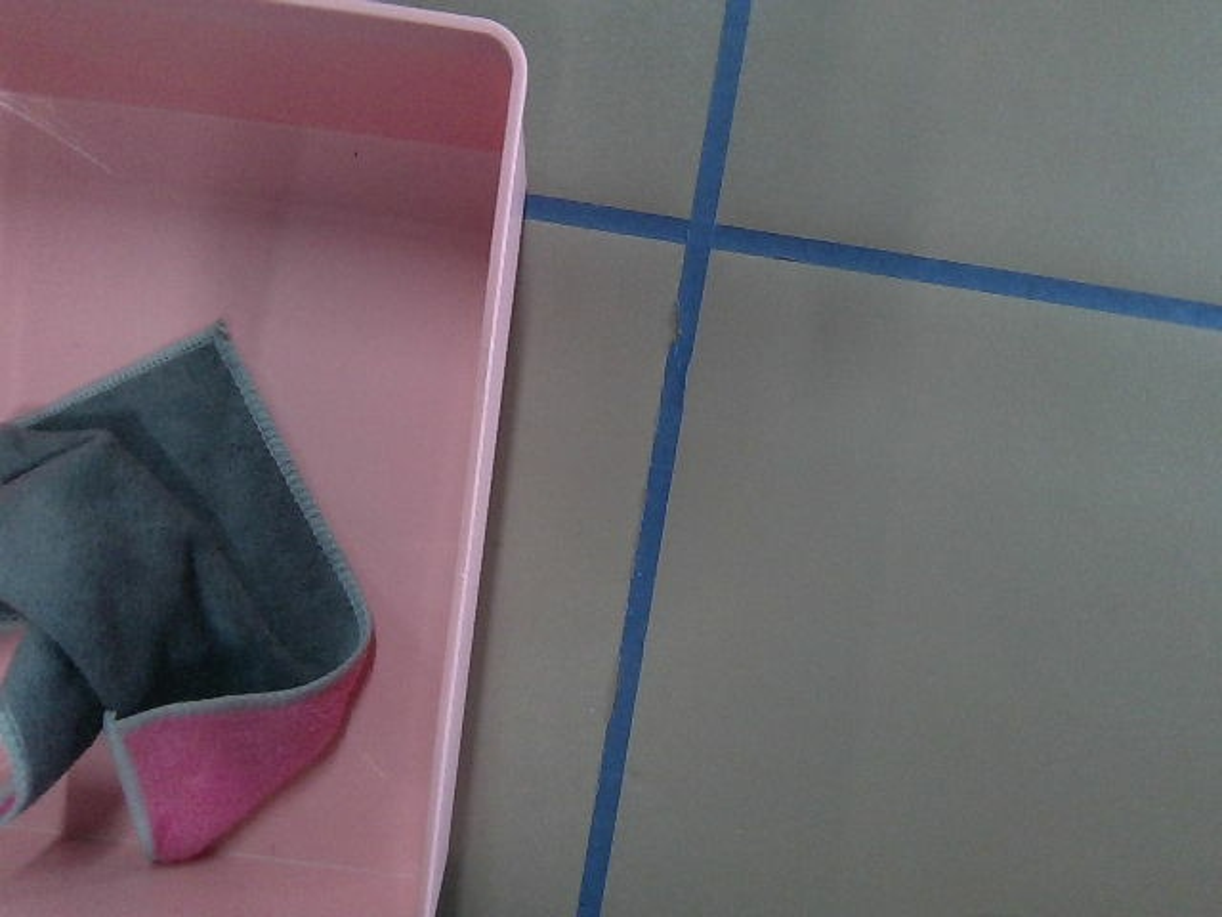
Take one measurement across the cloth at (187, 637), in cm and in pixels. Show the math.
Actual size ~ 21.1 cm
Endpoints: (187, 339), (187, 858)
Apparent size = 858 - 339 = 519 px
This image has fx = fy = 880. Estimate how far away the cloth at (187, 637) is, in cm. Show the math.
Depth = focal length * actual size / apparent size = 880 * 21.1 / 519 = 35.8 cm
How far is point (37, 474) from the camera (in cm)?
32.6
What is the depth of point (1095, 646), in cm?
37.2
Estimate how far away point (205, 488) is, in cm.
36.1
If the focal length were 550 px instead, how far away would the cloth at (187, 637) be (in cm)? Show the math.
Depth = focal length * actual size / apparent size = 550 * 21.1 / 519 = 22.4 cm
